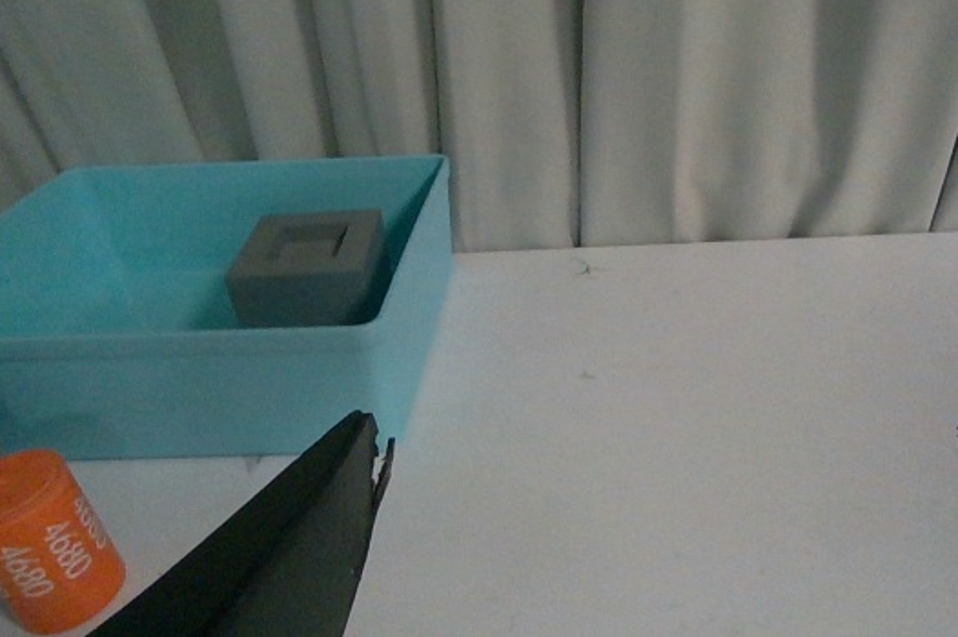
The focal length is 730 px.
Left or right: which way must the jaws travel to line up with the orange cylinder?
left
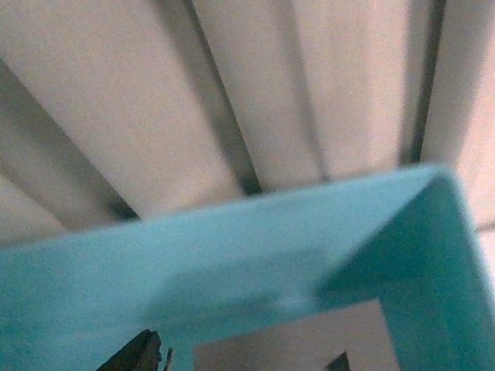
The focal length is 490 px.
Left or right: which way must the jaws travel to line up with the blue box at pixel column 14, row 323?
left
